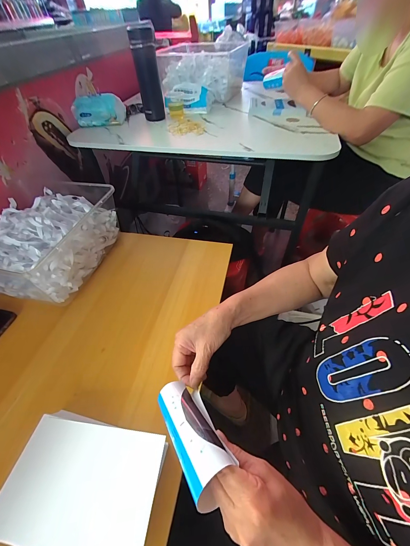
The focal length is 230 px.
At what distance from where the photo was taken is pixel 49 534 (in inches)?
10.24

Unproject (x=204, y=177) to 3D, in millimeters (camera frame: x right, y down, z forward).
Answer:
(-4, -801, 1910)

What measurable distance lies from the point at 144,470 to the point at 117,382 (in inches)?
5.93

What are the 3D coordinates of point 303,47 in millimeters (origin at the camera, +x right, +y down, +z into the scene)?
(868, -1984, 2000)

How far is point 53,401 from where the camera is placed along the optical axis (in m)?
0.387

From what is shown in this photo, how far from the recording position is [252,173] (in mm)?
1051

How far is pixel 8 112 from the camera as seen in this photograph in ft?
1.842

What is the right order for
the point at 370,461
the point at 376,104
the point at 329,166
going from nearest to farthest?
the point at 370,461 < the point at 376,104 < the point at 329,166

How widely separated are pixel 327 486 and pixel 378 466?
12.7cm

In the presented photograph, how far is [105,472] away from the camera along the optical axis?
0.961ft

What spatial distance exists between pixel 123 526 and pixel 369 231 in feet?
1.418

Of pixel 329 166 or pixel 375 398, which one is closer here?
pixel 375 398

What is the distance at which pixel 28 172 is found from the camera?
619mm

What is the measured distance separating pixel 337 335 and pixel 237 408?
1.989ft

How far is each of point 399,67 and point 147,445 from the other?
3.017 feet

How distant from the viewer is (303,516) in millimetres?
212

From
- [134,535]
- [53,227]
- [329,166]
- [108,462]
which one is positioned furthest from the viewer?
[329,166]

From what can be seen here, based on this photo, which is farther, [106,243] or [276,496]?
[106,243]

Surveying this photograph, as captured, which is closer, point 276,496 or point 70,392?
point 276,496

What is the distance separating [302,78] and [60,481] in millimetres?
1201

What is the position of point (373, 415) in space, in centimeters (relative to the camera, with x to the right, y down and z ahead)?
(15.6, 13.2, 20.9)

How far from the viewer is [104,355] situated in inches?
17.05

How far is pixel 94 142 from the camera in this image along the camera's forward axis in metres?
0.663
